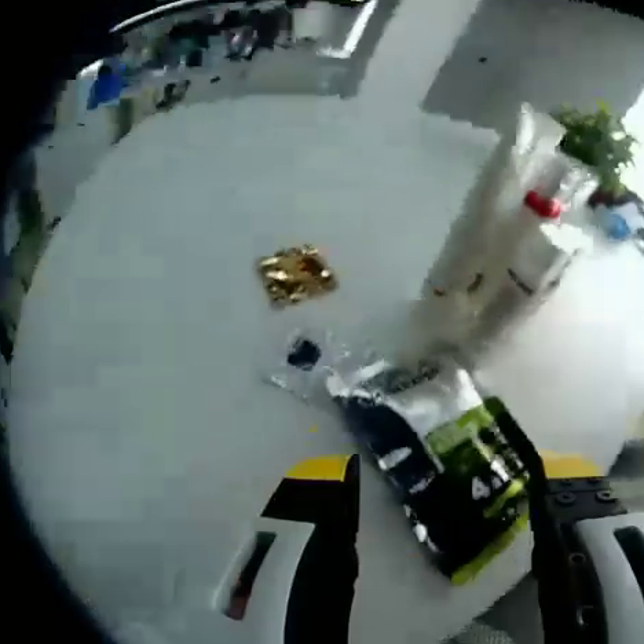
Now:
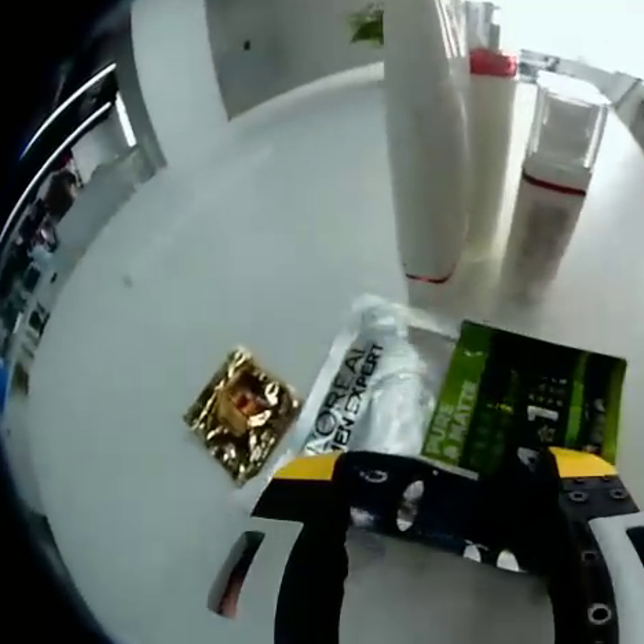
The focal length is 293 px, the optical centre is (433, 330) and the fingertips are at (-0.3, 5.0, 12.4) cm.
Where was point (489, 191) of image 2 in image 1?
[494, 271]
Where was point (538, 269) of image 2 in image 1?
[491, 326]
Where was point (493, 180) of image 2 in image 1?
[499, 267]
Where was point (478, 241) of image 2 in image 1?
[478, 297]
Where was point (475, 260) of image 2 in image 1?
[467, 304]
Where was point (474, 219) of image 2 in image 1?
[482, 282]
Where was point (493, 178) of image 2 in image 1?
[500, 266]
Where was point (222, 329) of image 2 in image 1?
[314, 230]
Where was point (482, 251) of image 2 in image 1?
[478, 305]
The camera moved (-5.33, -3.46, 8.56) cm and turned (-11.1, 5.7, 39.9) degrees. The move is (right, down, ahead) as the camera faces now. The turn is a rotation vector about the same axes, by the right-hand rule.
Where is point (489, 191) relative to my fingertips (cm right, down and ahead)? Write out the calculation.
Match in image 1: (494, 271)
Lens distortion: large, but it has little effect on this depth
With the camera's turn undone = (494, 271) rotated by (11.1, -5.7, -39.9) degrees = (395, 196)
Disparity in x = 395 - 489 = -94 px
Pixels from centre = 395 - 433 = -38 px
Depth = (focal length · move right - pixels from centre · move ahead) / disparity = (293 · (-5.33) - (-38) · 8.56) / (-94) = (-1561.69 - (-325.28)) / (-94) = -1236.41 / (-94) = 13.2 cm
Right of the camera ≈ 2.7 cm
Down from the camera ≈ -6.9 cm
Offset = (right, down, depth) - fingertips = (2.7, -6.9, 13.2) - (-0.3, 5.0, 12.4) = (3.0, -11.9, 0.8) cm
If I closed now, would that point be between the fingertips? no
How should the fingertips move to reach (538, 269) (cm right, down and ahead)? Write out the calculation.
Match in image 1: (491, 326)
Lens distortion: small
With the camera's turn undone = (491, 326) rotated by (11.1, -5.7, -39.9) degrees = (429, 246)
Disparity in x = 429 - 538 = -109 px
Pixels from centre = 429 - 433 = -4 px
Depth = (focal length · move right - pixels from centre · move ahead) / disparity = (293 · (-5.33) - (-4) · 8.56) / (-109) = (-1561.69 - (-34.24)) / (-109) = -1527.45 / (-109) = 14.0 cm
Right of the camera ≈ 5.3 cm
Down from the camera ≈ -3.1 cm
Offset = (right, down, depth) - fingertips = (5.3, -3.1, 14.0) - (-0.3, 5.0, 12.4) = (5.6, -8.1, 1.6) cm
If I closed now, would that point be between the fingertips? no
